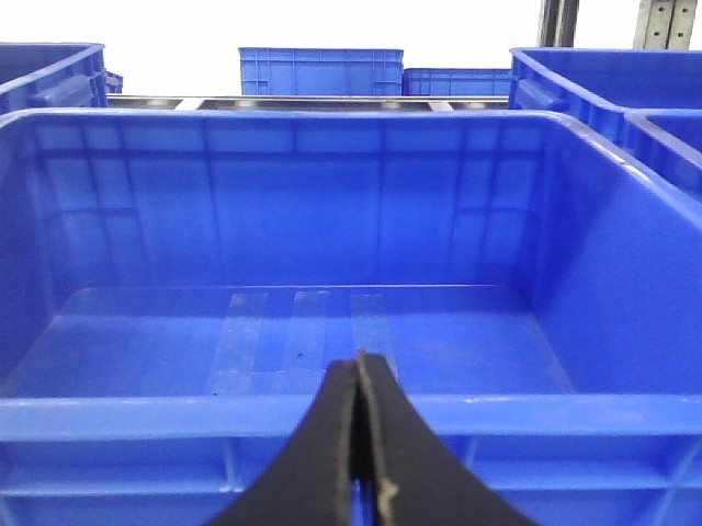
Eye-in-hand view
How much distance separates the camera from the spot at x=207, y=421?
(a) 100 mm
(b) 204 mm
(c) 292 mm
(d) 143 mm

d

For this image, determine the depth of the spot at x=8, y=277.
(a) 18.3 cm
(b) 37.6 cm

b

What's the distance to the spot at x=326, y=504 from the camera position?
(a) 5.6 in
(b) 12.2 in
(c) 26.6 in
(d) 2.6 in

d

